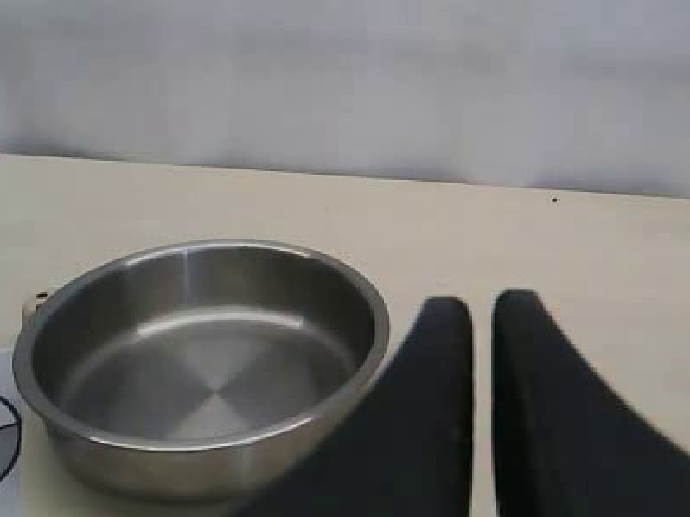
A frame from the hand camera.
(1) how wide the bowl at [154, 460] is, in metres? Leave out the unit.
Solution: 0.167
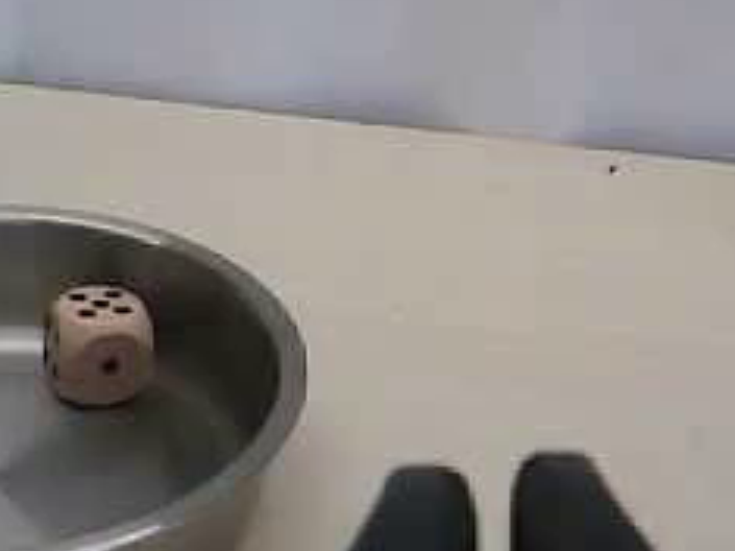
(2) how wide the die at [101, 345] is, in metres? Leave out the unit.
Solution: 0.032
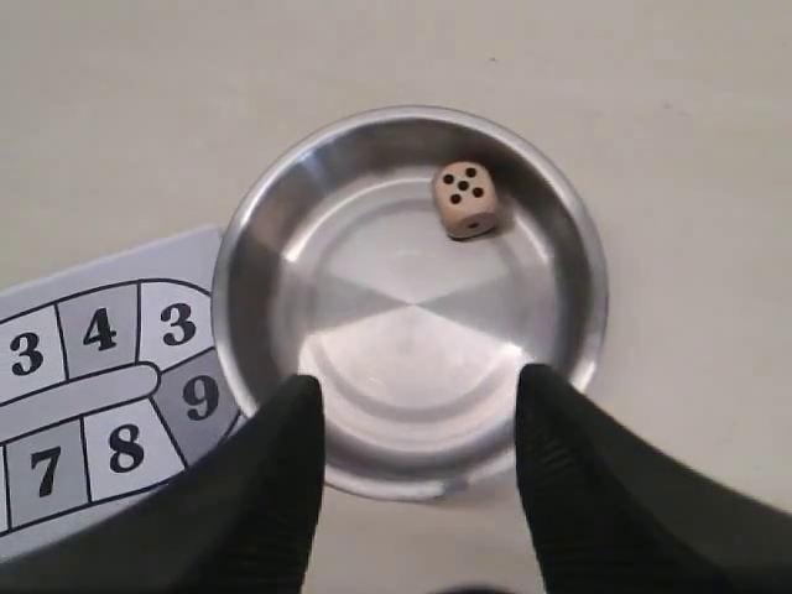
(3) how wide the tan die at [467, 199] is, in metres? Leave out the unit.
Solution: 0.030
